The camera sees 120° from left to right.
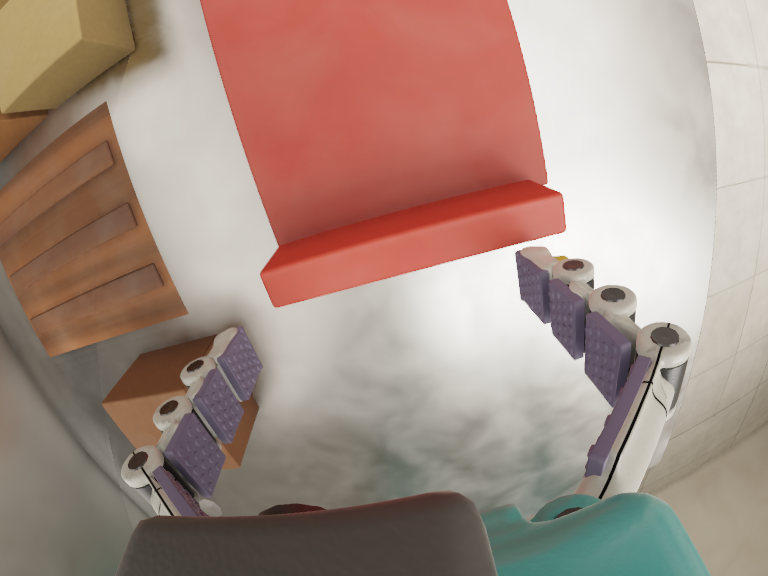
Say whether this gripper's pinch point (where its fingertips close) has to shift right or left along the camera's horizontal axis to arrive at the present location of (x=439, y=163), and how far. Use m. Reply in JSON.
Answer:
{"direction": "right", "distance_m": 0.027}

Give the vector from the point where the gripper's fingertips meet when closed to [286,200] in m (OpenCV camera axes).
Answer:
(-0.045, -0.052, 0.018)

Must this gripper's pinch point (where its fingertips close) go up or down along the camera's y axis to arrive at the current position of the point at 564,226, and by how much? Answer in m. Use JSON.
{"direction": "up", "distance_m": 0.036}

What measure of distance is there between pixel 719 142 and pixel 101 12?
1.88 m

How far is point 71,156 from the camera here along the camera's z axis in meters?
0.20

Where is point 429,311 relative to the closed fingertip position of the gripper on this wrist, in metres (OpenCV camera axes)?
(0.034, 0.007, 0.114)

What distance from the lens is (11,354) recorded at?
26.6 cm

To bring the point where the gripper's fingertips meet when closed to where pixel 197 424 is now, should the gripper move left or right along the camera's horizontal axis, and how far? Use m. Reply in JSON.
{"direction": "left", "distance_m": 0.057}

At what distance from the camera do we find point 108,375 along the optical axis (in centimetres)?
28.5

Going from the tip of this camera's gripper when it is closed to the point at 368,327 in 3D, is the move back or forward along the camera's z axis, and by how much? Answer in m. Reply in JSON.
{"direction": "forward", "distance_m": 0.118}

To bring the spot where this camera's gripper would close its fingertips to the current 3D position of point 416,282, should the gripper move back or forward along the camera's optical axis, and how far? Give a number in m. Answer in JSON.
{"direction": "forward", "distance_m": 0.104}

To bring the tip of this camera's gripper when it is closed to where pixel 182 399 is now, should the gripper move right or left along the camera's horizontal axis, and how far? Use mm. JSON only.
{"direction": "left", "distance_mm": 66}

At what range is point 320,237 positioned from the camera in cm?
16.7

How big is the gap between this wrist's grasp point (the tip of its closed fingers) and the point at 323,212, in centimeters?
5.8

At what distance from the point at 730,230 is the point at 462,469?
182.3 centimetres

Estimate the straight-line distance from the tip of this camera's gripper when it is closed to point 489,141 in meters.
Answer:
0.09

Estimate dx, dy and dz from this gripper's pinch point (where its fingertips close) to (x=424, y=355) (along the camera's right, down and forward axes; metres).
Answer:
(0.032, 0.042, 0.130)

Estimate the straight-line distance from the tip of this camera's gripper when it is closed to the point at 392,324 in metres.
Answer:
0.12

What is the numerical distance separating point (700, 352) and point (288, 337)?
2186 millimetres

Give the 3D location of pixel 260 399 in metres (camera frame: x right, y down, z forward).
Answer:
(-0.106, 0.096, 0.295)
